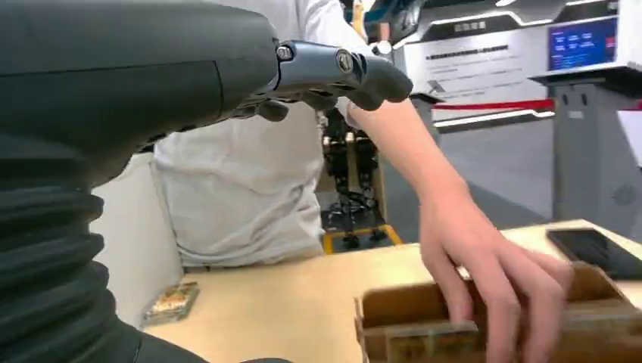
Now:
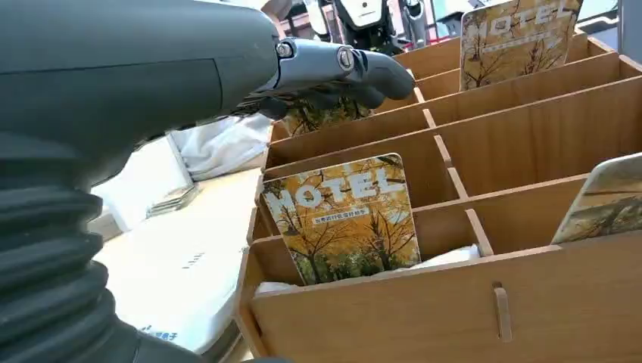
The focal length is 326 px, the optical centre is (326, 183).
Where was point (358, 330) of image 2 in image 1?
out of view
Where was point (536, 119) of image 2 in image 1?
out of view
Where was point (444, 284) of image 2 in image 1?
out of view
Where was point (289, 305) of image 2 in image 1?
out of view
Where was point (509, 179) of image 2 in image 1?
out of view
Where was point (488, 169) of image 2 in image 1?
out of view
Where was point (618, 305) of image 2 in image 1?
out of view
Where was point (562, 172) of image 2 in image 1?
out of view
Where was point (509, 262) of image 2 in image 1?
out of view
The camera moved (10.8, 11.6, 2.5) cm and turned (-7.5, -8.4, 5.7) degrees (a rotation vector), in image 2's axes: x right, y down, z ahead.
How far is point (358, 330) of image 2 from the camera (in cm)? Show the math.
Same point in image 1: out of view, so can't triangulate
Depth ≈ 13.5 cm
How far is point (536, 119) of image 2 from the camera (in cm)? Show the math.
Same point in image 1: out of view, so can't triangulate
Depth ≈ 16.7 cm
